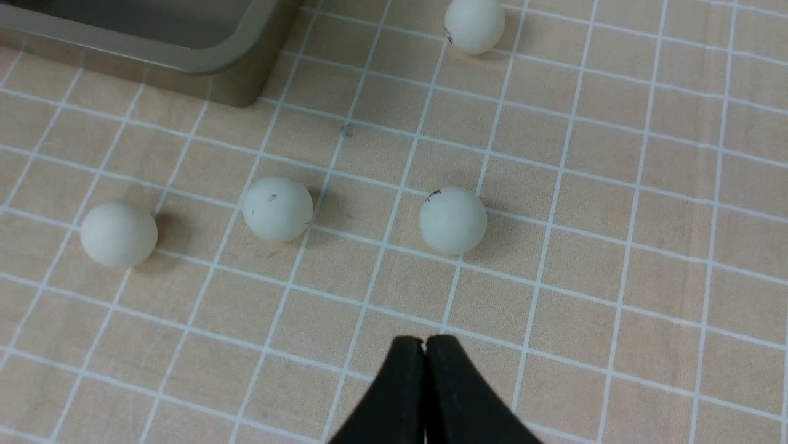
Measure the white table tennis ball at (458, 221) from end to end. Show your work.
True size ≈ 3.8 cm
Edge pixels: (418, 221), (486, 221)
Size in the image = 486 - 418 = 68 px
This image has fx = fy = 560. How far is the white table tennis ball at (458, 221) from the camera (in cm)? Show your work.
Distance from the camera = focal length × true size / size in the image = 560 × 3.8 / 68 = 31.3 cm
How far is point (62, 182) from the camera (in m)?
0.360
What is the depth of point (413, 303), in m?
0.329
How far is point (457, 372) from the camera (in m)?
0.096
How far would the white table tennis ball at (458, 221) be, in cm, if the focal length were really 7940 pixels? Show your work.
Distance from the camera = focal length × true size / size in the image = 7940 × 3.8 / 68 = 443.7 cm
